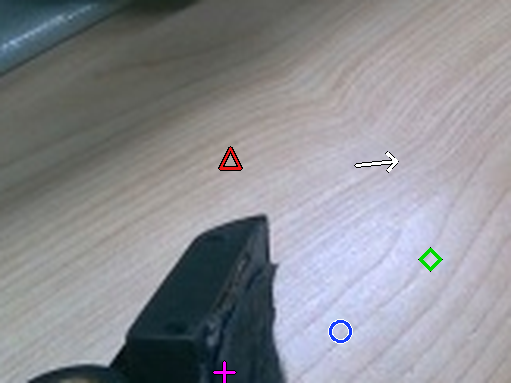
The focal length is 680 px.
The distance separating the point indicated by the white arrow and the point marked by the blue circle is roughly 5.9 centimetres.
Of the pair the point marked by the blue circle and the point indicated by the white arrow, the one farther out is the point indicated by the white arrow.
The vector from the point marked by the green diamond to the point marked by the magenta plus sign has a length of 12.2 centimetres.
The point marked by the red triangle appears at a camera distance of 20.2 centimetres.
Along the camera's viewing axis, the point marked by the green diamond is 18.8 centimetres out.
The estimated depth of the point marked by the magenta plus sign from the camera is 7.8 centimetres.
